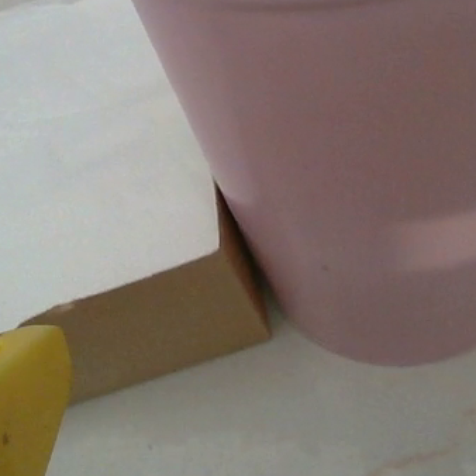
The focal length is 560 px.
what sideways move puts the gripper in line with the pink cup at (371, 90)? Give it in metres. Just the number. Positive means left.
-0.010

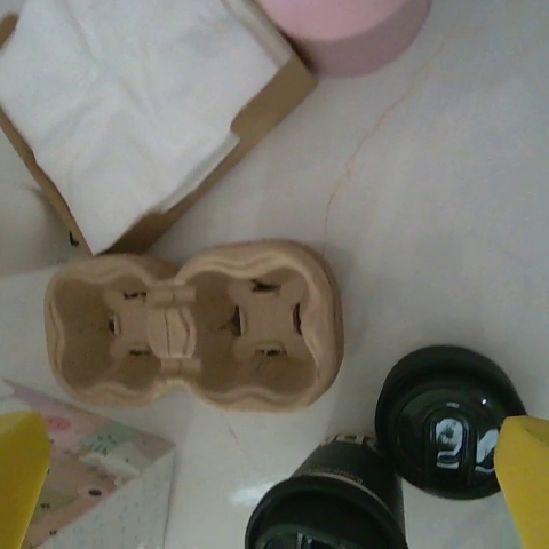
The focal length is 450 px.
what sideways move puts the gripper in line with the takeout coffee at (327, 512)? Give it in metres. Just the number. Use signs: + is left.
-0.028

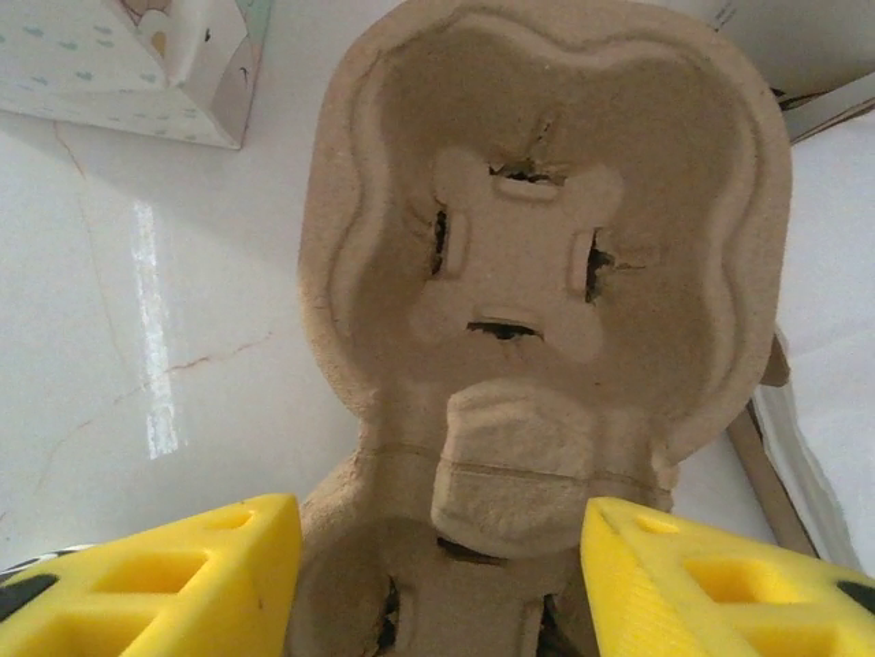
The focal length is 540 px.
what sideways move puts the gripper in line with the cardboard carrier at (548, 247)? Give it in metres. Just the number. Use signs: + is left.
-0.031

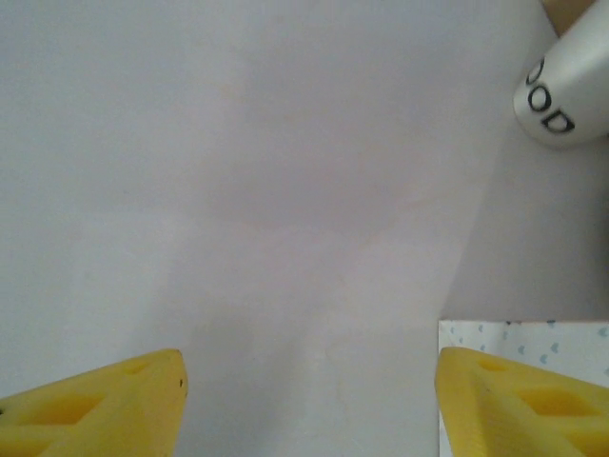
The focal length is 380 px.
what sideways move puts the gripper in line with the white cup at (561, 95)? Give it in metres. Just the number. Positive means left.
-0.158

